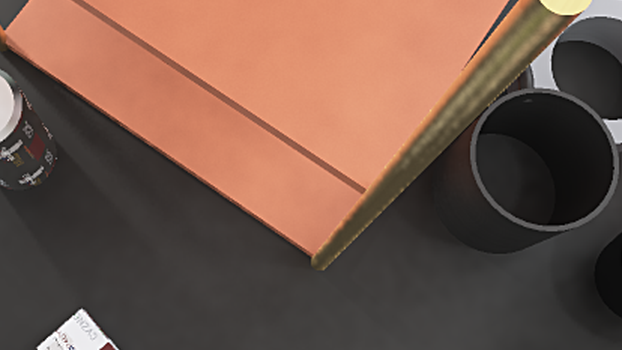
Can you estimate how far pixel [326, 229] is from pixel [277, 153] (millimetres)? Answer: 64 mm.
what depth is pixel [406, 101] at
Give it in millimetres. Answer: 443 mm.
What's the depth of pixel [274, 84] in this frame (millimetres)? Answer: 438 mm.
